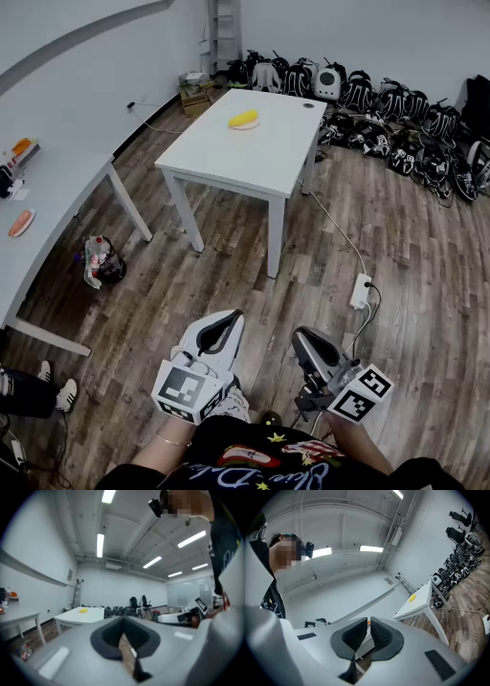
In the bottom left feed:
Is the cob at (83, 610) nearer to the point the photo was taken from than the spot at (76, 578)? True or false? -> True
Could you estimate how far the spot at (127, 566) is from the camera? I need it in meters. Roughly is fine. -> The camera is 3.74m from the spot at (127, 566).
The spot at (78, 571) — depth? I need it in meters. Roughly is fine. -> Approximately 3.10m.
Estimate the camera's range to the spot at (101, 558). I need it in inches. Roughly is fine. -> I'd say 122in.
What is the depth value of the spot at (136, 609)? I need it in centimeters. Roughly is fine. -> 297cm or so.
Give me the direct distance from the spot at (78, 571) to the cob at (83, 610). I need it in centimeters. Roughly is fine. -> Close to 345cm.
